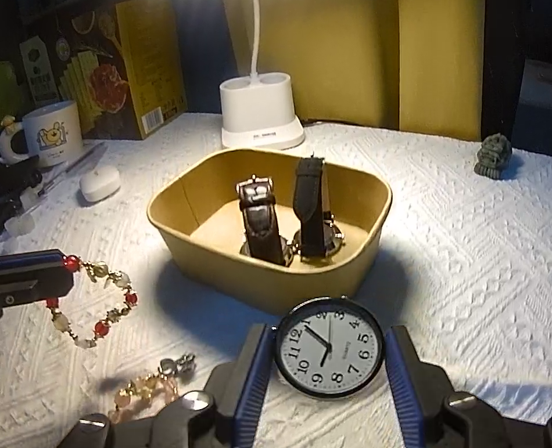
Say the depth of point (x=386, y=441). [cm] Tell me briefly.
The camera is separated from point (x=386, y=441) by 15.1 centimeters.
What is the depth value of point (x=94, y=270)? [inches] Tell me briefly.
The distance between the lens and point (x=94, y=270) is 7.1 inches.
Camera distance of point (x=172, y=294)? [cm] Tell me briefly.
The camera is separated from point (x=172, y=294) by 25.9 centimeters.
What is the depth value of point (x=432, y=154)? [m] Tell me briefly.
The range from the camera to point (x=432, y=154) is 0.380 meters.
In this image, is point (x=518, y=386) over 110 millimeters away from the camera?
Yes
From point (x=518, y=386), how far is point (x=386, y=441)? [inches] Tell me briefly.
The direct distance between point (x=518, y=386) and point (x=386, y=441) works out to 3.3 inches.
